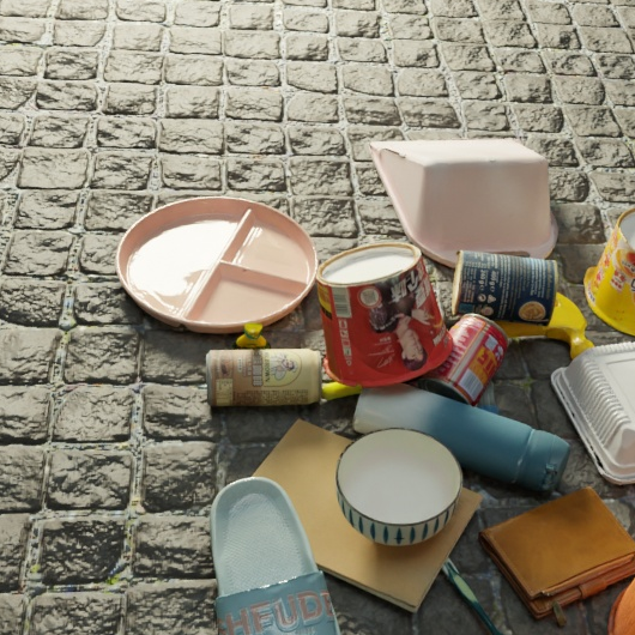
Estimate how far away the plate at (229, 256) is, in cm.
127.5
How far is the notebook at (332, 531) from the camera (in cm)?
105.6
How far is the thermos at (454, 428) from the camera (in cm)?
112.2
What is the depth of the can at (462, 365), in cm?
117.4
